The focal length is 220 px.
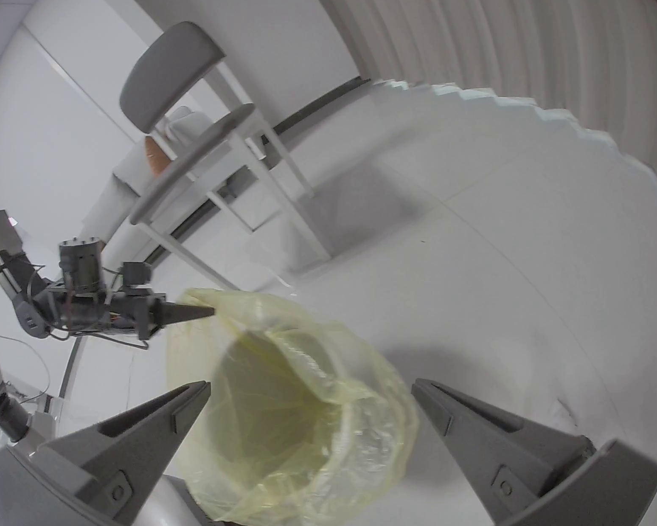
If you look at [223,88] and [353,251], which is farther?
[223,88]

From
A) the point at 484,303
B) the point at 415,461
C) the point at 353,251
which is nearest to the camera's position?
the point at 415,461

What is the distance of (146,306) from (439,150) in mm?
933

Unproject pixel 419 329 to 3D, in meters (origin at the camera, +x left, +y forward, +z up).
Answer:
(-0.188, 0.420, -0.133)

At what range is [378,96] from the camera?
4.420ft

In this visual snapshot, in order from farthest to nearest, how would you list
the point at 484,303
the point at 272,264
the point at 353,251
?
the point at 272,264
the point at 353,251
the point at 484,303

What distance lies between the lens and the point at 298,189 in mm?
1000

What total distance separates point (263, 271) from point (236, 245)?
1.046 feet

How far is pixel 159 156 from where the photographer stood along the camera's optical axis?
3.118ft

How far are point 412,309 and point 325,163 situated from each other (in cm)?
85.4

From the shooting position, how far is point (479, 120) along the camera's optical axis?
71.7 cm

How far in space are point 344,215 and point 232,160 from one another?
42.3 centimetres

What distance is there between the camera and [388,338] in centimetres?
43.9

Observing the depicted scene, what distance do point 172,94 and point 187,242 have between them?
112.5 centimetres

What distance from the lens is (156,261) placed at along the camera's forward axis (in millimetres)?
1560

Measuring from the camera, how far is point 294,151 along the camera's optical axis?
1368mm

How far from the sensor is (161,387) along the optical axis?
25.66 inches

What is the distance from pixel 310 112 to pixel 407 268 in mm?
1969

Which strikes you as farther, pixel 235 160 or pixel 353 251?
pixel 353 251

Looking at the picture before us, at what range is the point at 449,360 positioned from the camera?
1.181 feet

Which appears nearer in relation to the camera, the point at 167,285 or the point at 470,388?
the point at 470,388

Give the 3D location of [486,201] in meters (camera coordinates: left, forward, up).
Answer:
(-0.425, 0.513, 0.168)

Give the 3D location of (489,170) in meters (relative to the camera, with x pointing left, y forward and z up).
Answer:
(-0.491, 0.560, 0.281)
